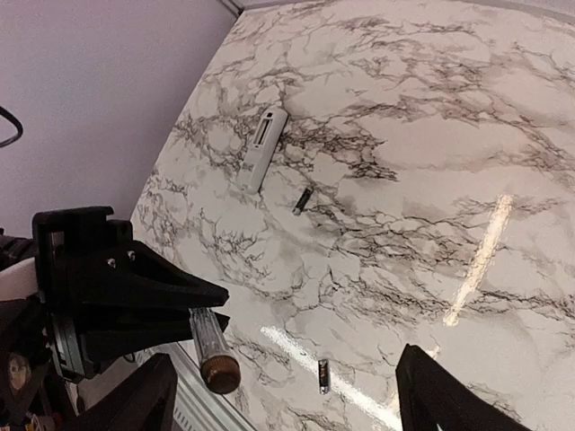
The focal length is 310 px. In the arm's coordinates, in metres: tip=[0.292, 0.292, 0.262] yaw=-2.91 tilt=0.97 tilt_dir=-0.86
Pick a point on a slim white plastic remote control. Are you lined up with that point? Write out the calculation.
Slim white plastic remote control: pixel (262, 147)
Spot straight below the gripper: (417, 329)
Offset right in the picture ≈ -0.189 m
Offset up in the picture ≈ 0.273 m
Picture right, in the arm's axes = (cos(yaw), sin(yaw)) = (cos(-2.91), sin(-2.91)) = (-0.973, -0.230)
Picture up, in the arm's axes = (-sin(yaw), cos(yaw)) = (0.230, -0.973)
Move = offset right · picture right + offset up · picture up = -0.189 · (-0.973, -0.230) + 0.273 · (0.230, -0.973) = (0.247, -0.222) m
Goal = tip + move = (0.292, 0.292) + (0.247, -0.222) = (0.539, 0.070) m
Length of the move = √(0.247² + (-0.222)²) = 0.332 m
Lined up (within 0.02 m)? 0.332 ≥ 0.02, so no
